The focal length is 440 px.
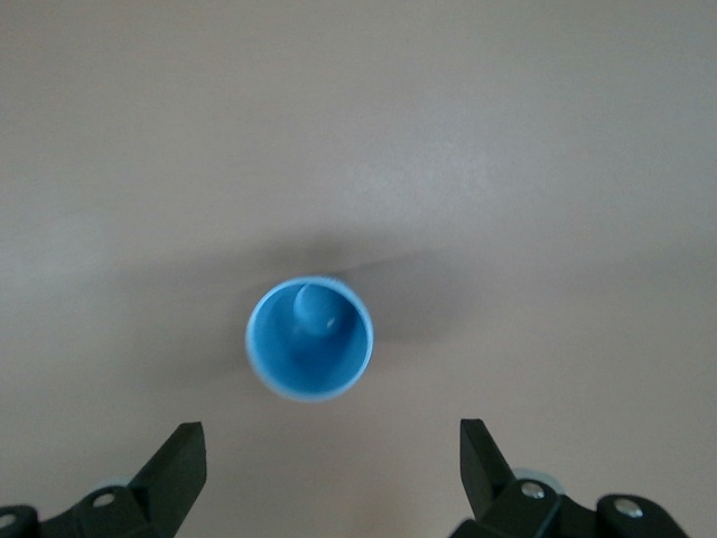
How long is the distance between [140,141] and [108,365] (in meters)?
0.20

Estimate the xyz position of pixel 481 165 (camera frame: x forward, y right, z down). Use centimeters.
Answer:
(37.1, 10.3, -9.0)

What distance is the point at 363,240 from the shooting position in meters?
0.38

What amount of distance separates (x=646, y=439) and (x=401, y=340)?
0.811 feet

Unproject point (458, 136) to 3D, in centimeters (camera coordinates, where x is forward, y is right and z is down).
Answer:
(36.8, 8.3, -11.5)

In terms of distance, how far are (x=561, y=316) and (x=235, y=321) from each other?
0.29 metres

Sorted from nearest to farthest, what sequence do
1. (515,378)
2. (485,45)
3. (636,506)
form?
(636,506) → (485,45) → (515,378)

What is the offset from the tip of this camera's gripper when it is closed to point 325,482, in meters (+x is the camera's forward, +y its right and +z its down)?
(0.243, -0.023, 0.140)

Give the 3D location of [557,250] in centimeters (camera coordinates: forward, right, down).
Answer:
(37.8, 17.2, -1.8)

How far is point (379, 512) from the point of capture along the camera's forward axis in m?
0.41

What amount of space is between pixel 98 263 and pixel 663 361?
0.52 m

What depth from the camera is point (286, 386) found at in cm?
30.2

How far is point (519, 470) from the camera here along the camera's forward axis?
0.40 metres

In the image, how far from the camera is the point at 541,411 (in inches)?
15.58

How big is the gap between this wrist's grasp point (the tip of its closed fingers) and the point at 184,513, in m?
0.06

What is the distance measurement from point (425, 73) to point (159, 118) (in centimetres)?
23.0

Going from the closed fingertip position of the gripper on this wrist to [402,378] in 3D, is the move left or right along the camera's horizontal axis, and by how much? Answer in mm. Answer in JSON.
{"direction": "right", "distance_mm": 48}

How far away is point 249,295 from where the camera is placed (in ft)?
1.27

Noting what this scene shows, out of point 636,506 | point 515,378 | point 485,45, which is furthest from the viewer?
point 515,378

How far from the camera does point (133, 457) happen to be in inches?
16.00

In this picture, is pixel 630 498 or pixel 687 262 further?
pixel 687 262

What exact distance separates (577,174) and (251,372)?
337mm

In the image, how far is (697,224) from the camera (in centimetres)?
37.3

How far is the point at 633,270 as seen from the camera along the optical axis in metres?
0.38

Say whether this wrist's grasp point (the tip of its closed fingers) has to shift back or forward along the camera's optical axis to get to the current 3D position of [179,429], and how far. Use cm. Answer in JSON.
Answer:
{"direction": "back", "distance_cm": 2.3}

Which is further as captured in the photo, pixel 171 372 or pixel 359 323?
pixel 171 372

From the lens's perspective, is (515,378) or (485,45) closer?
(485,45)
